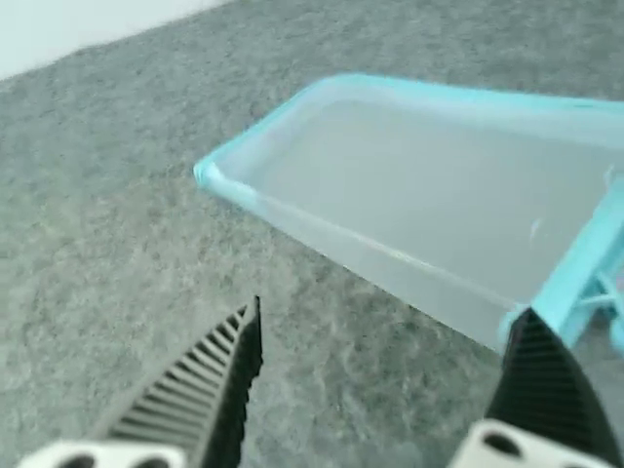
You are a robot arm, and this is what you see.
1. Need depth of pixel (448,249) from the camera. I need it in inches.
Roughly 8.2 inches from the viewpoint.
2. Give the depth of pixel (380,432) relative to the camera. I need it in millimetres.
Somewhere near 183 millimetres.
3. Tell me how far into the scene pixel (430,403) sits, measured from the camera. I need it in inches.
Approximately 7.3 inches.
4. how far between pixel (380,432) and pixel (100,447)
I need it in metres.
I'd say 0.137 metres.
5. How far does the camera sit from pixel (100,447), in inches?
Roughly 2.9 inches from the viewpoint.
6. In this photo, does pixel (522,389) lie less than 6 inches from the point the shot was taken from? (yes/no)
yes
